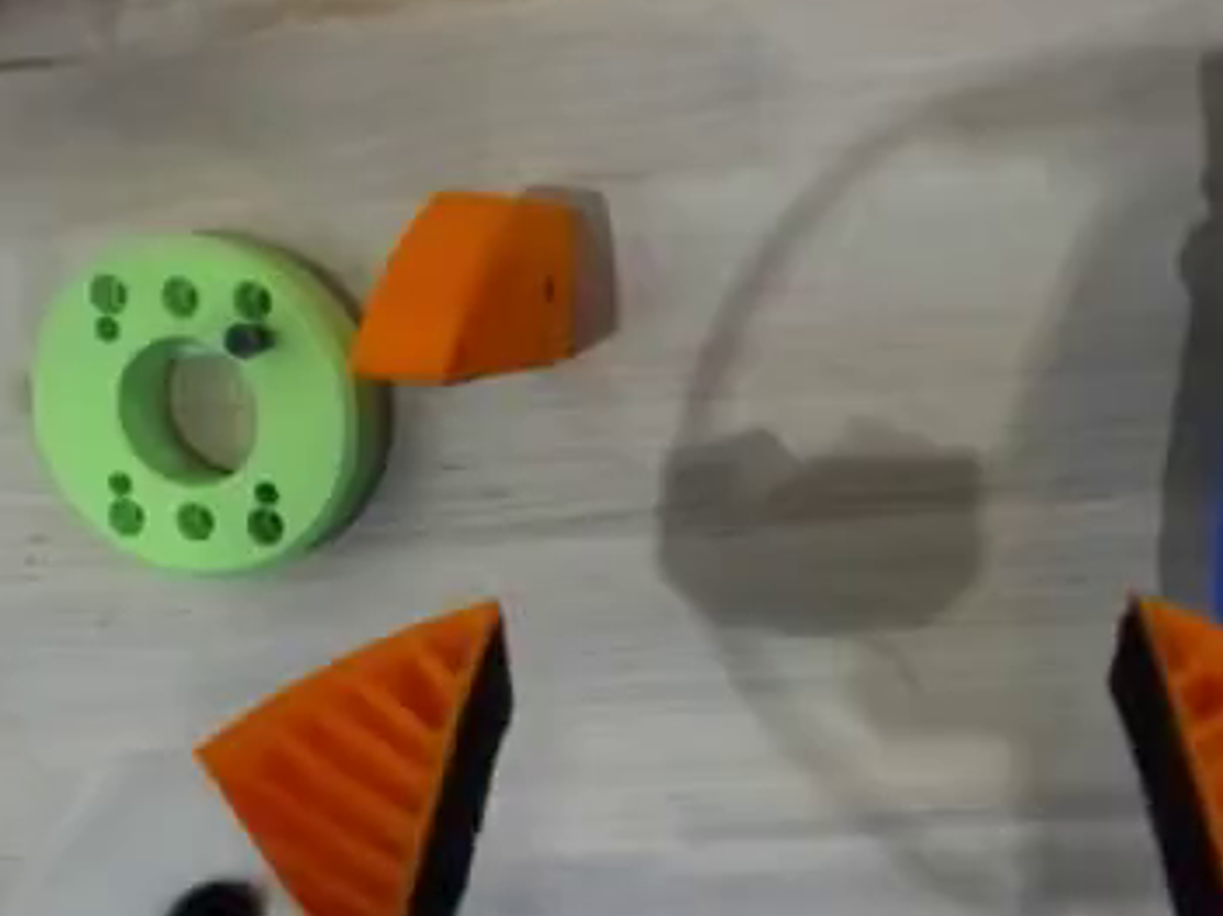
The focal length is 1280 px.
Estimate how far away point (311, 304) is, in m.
0.320
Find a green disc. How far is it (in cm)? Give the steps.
Position in the image: (193, 294)
Endpoints: (129, 246), (277, 557)
Apparent span = sqrt((277 - 129)^2 + (557 - 246)^2) = 344 px
Real span ≈ 8.6 cm
Distance from the camera = focal length * real span / apparent span = 1280 * 8.6 / 344 = 32.0 cm
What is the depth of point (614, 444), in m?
0.338
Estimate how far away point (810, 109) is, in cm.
31.5
